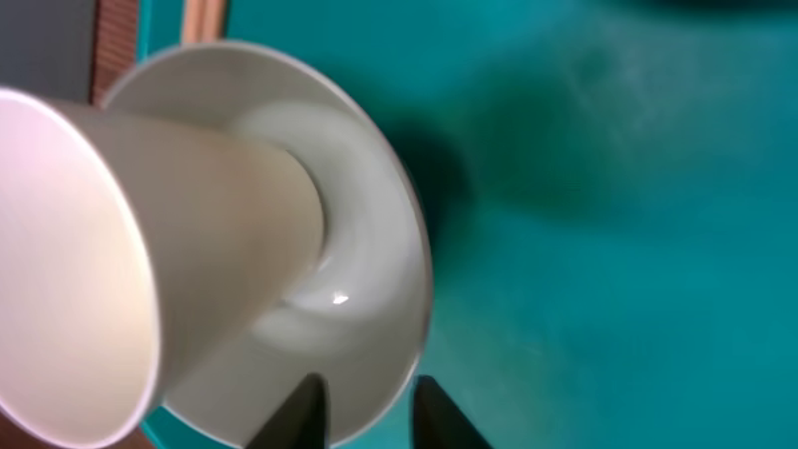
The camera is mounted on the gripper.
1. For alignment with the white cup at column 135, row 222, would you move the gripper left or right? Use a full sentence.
Aligning the TCP with the white cup at column 135, row 222 requires a shift to the left.
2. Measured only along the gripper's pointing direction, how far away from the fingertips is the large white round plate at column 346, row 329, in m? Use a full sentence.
The axial distance from the jaws to the large white round plate at column 346, row 329 is 0.056 m.
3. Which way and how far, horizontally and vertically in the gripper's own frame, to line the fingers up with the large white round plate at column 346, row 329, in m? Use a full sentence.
In gripper coordinates, pointing the fingers straight at the large white round plate at column 346, row 329 calls for a shift of 0.008 m to the left and 0.023 m down.
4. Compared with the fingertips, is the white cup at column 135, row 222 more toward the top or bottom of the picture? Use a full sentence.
The white cup at column 135, row 222 is nearer the top of the picture than the fingertips.
